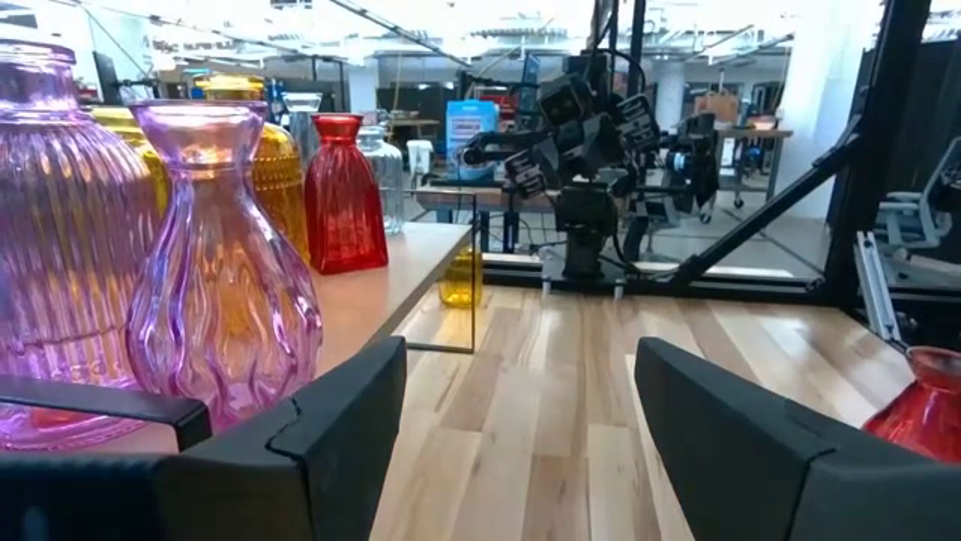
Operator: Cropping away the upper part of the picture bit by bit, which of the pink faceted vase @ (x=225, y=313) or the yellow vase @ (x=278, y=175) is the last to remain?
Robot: the pink faceted vase
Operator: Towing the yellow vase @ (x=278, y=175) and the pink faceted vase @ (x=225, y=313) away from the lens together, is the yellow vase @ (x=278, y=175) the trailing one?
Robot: no
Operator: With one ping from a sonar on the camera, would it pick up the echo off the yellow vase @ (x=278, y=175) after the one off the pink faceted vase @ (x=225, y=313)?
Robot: yes
